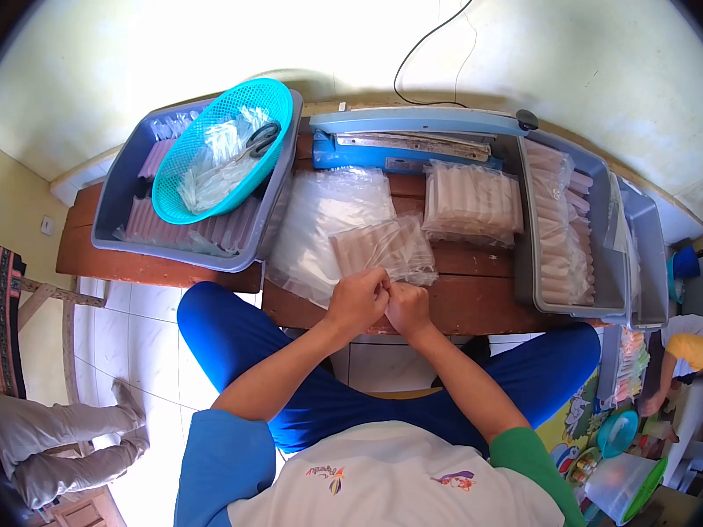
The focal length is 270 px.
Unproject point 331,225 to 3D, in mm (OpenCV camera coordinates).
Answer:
(-39, -73, 524)

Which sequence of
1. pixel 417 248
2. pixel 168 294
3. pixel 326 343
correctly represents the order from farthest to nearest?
pixel 168 294, pixel 417 248, pixel 326 343

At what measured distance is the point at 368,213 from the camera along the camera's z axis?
1.726 feet

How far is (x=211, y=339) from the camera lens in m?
0.381

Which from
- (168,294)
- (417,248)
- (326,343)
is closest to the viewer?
(326,343)

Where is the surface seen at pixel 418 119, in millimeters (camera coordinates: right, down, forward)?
(112, -246, 403)

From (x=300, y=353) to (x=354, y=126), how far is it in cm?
39.9

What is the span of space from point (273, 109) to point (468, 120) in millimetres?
367

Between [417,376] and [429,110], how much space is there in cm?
68.6

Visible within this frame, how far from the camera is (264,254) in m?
0.510

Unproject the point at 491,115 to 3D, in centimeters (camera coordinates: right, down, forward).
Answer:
(25.0, -27.1, 38.5)

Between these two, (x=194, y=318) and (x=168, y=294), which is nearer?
(x=194, y=318)

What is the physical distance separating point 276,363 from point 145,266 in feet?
1.519

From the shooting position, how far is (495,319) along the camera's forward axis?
478mm

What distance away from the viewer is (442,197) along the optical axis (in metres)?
0.444

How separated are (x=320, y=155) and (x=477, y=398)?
0.519 m

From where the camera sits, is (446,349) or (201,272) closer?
(446,349)

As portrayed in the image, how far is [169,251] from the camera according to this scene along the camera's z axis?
38.7 cm

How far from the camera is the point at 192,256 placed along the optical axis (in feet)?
1.237

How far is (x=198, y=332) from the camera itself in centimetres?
38.8

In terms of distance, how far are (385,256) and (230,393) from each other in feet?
1.136

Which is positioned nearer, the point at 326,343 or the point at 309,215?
the point at 326,343

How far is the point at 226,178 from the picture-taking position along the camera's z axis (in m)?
0.442
